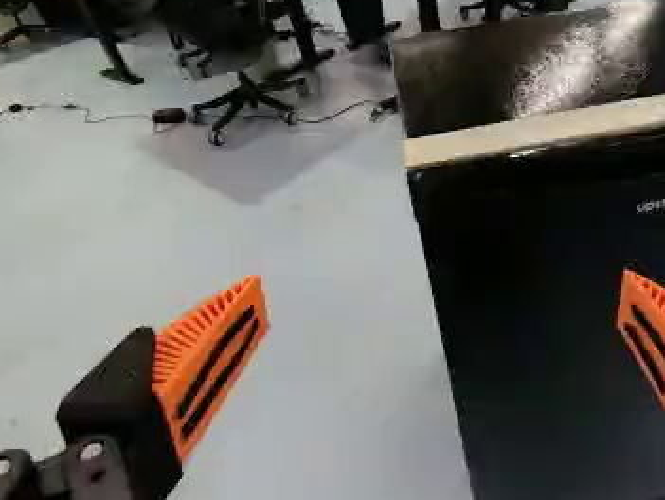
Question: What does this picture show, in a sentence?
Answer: It shows a gripper with orange fingers in front of a black, box-like appliance in a room with a pale floor and office chairs.

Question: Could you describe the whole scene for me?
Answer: Two orange, ribbed gripper fingers reach into view above a pale grey floor, with a black, box-like appliance on the right that has a light-coloured strip along its upper edge. In the background there are wheeled office chairs, dark furniture legs and black cables running across the floor.

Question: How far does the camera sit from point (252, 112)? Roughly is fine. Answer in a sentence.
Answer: Point (252, 112) appears at a camera distance of 258 centimetres.

